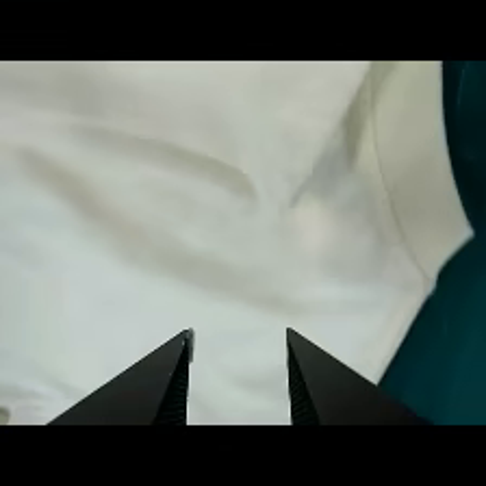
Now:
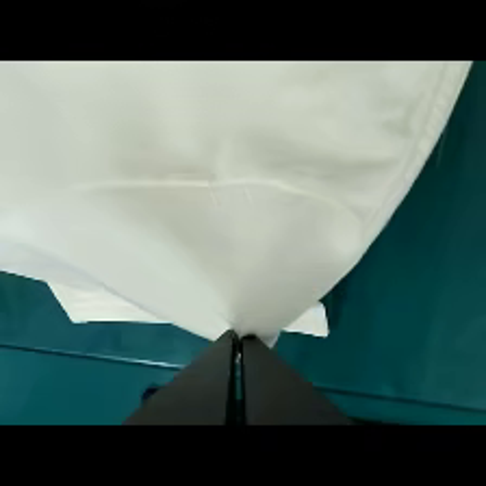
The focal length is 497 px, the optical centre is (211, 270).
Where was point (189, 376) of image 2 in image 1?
on the gripper
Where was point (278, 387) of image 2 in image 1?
on the gripper
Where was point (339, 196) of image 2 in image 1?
out of view
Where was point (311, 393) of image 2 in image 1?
on the gripper
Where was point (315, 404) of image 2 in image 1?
on the gripper
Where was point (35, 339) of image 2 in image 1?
out of view
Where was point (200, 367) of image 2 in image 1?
on the gripper
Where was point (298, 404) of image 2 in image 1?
on the gripper
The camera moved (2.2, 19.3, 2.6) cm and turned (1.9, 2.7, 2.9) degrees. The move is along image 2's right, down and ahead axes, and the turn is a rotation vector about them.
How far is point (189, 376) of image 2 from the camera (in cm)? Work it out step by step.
In image 1: it moves with the camera, so can't triangulate
Depth by eye ~ 12.8 cm
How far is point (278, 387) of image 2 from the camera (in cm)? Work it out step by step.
In image 1: it moves with the camera, so can't triangulate
Depth by eye ~ 12.3 cm
